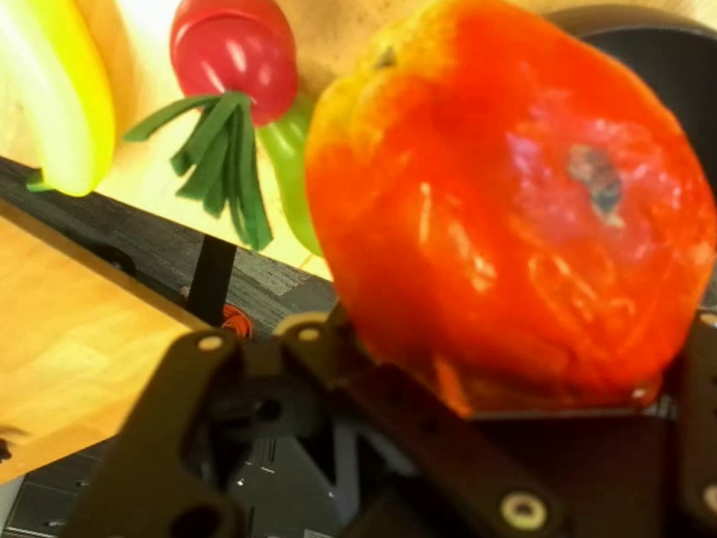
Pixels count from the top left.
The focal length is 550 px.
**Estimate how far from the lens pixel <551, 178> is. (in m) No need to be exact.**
I'd estimate 0.09 m.

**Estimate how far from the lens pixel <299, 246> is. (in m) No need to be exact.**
I'd estimate 0.36 m.

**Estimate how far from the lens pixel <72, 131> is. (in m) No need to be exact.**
I'd estimate 0.26 m.

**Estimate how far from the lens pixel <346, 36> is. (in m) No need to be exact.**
I'd estimate 0.26 m.

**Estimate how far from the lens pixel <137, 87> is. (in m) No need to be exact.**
I'd estimate 0.28 m.

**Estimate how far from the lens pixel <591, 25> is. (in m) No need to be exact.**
I'd estimate 0.18 m.

